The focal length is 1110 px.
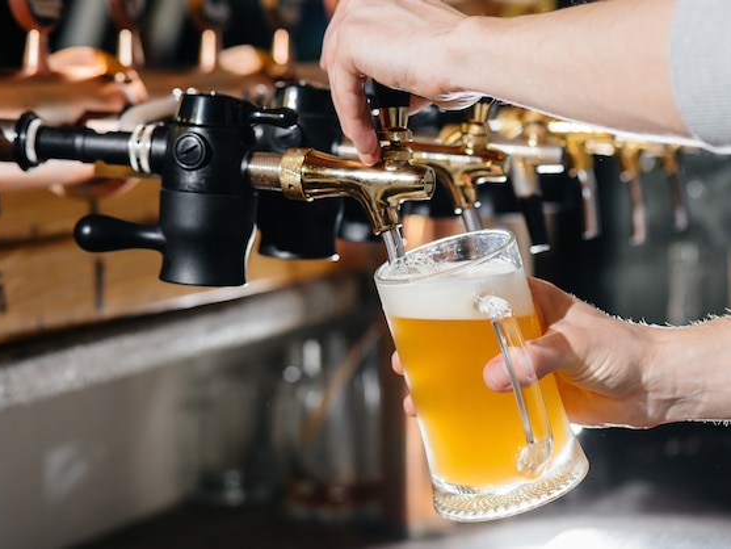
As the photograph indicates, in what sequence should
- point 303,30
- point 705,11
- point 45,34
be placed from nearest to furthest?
point 705,11 → point 45,34 → point 303,30

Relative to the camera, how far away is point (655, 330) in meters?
1.08

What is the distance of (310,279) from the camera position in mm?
2115

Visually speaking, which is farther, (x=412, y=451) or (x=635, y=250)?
(x=635, y=250)

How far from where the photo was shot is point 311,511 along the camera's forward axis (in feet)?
6.40

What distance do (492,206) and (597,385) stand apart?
42 cm

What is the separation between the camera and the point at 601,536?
1.62 metres

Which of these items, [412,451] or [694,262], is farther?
[694,262]

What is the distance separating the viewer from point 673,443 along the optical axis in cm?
222

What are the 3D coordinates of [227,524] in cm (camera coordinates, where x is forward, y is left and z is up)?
(193, 24, -43)

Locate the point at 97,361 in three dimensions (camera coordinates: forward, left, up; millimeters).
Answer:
(1515, 363, -118)

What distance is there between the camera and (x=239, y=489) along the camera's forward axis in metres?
2.08

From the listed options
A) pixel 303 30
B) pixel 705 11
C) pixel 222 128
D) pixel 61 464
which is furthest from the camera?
pixel 303 30

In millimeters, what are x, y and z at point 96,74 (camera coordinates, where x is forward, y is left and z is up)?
(1227, 296, 220)

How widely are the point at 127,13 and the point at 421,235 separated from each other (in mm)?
603

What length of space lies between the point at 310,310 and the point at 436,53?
1258 mm

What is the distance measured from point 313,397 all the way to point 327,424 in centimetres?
9

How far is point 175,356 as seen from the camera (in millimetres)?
1726

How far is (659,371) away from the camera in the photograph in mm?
1071

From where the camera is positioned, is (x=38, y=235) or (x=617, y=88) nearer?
(x=617, y=88)

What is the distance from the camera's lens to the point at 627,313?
117 inches

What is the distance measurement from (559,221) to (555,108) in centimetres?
208

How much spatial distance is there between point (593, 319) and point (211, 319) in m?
0.94
